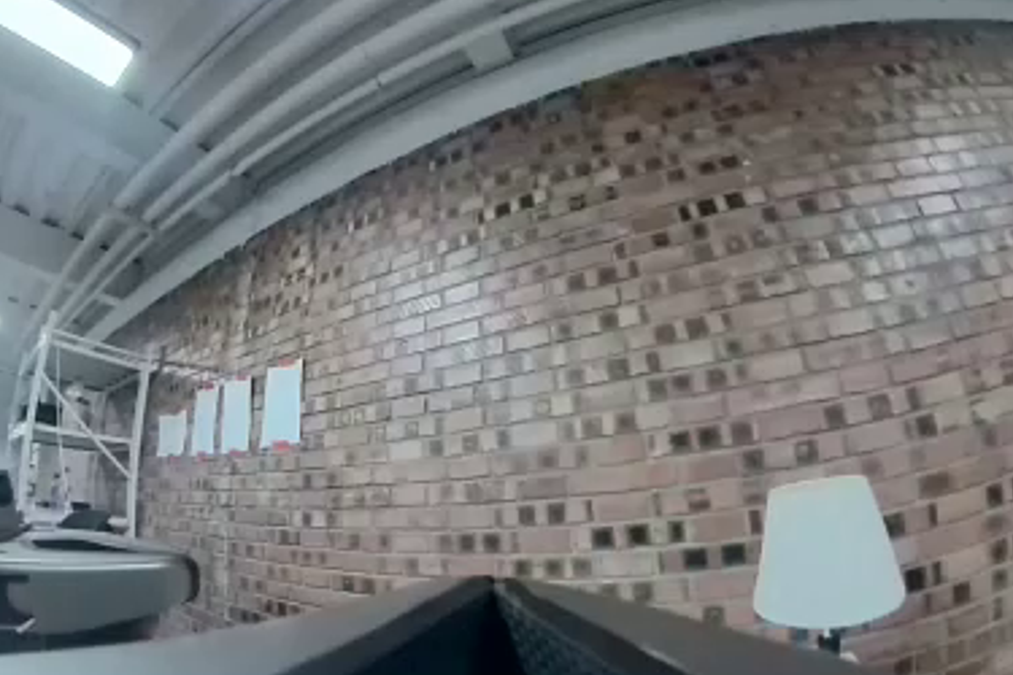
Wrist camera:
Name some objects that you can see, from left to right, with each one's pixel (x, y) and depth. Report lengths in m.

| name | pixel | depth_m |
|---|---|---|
| white paper sheet | [171, 436] | 1.615 |
| white paper sheet | [206, 403] | 1.531 |
| white paper sheet | [236, 395] | 1.437 |
| white paper sheet | [282, 382] | 1.329 |
| white table lamp | [827, 565] | 0.385 |

